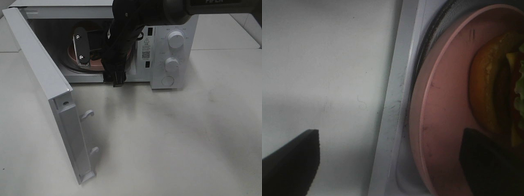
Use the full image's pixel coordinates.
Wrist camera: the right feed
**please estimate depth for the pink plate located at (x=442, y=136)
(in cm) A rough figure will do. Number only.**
23

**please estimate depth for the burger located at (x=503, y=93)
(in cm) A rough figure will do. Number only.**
21

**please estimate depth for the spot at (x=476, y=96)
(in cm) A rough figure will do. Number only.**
23

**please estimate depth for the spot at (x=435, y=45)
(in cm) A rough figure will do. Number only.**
18

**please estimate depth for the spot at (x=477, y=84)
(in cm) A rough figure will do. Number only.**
22

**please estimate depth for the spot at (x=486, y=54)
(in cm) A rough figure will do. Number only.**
22

